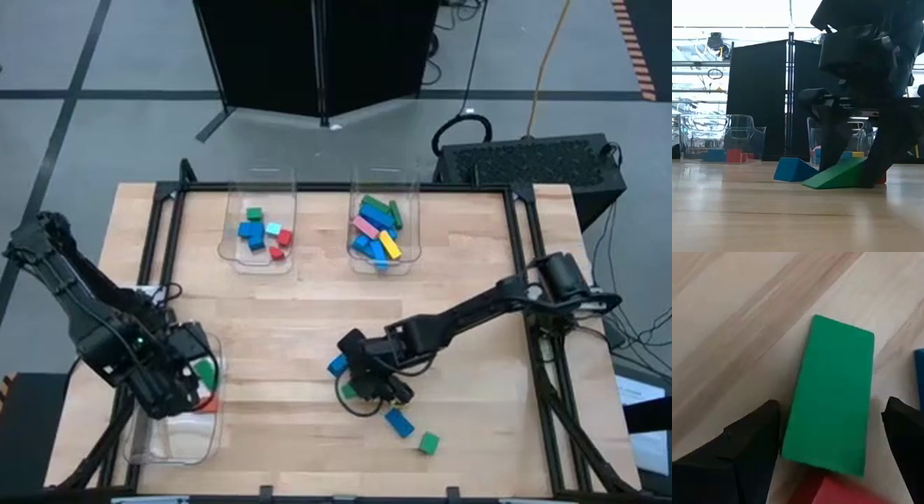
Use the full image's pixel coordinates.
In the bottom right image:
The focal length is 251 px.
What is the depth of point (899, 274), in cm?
11.9
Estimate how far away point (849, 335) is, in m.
0.107
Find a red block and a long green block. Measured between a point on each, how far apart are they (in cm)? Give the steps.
Red block: at (826, 490), depth ≈ 8.5 cm
Long green block: at (831, 396), depth ≈ 9.3 cm
Gap across the image ≈ 3.2 cm
Depth gap = 9.3 - 8.5 = 0.8 cm
Straight-line distance = sqrt(gap across the image^2 + depth gap^2) = sqrt(3.2^2 + 0.8^2) = 3.3 cm
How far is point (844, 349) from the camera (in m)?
0.103
